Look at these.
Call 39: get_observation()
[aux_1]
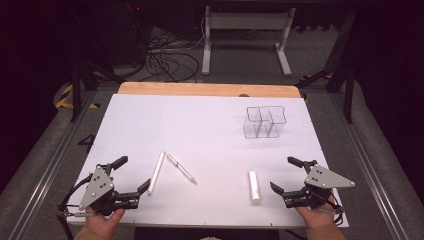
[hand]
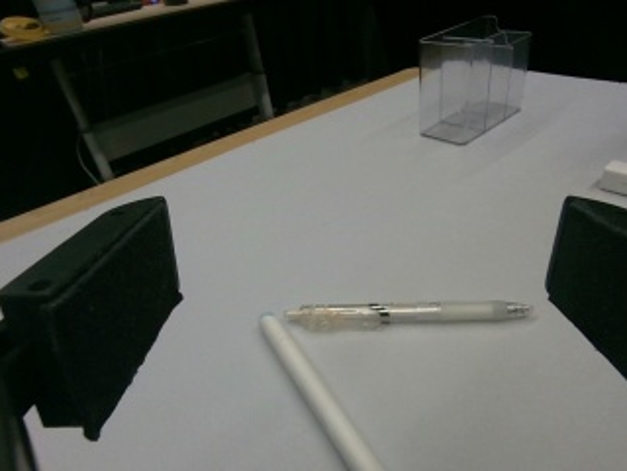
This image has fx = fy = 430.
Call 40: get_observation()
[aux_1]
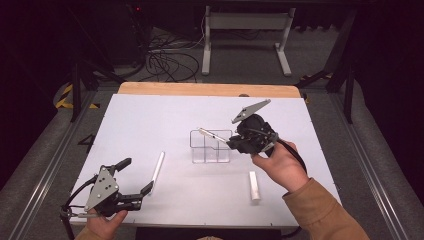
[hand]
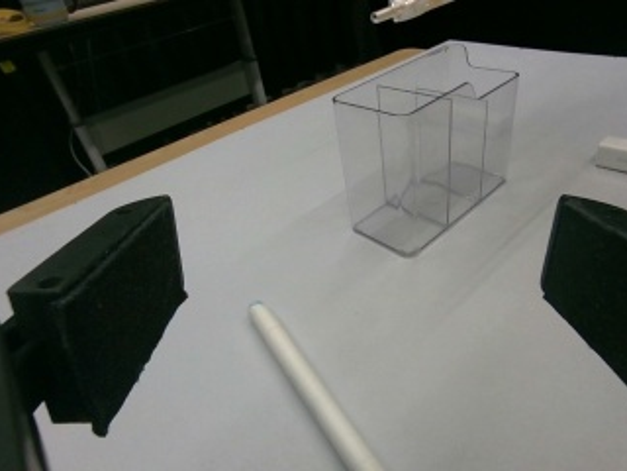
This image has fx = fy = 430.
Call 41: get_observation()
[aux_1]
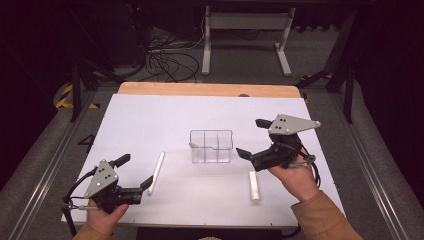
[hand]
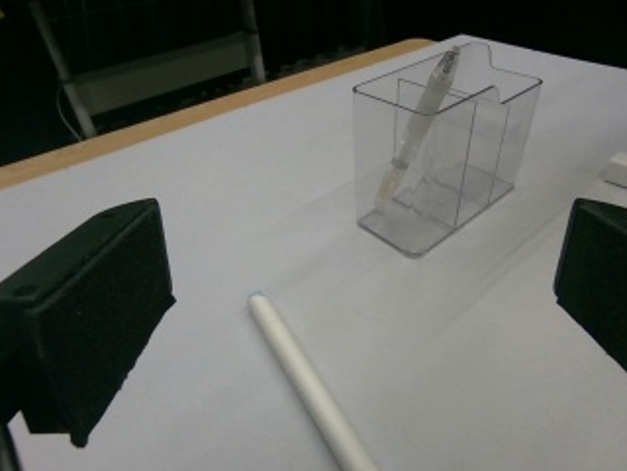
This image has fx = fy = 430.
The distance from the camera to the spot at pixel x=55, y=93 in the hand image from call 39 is one thousand six hundred seventy-one millimetres.
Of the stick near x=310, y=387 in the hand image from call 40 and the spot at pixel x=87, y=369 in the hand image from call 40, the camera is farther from the stick near x=310, y=387 in the hand image from call 40.
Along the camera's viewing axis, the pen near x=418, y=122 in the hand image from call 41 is two hundred twenty-six millimetres out.
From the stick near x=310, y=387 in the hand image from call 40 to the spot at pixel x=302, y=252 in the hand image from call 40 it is one hundred twenty-two millimetres.
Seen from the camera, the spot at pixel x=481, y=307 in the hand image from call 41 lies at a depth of two hundred forty-eight millimetres.
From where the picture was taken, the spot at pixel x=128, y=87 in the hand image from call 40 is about one thousand nine hundred three millimetres away.
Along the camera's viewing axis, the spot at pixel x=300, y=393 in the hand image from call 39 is two hundred twenty-six millimetres out.
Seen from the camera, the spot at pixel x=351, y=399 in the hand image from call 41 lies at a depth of two hundred eleven millimetres.
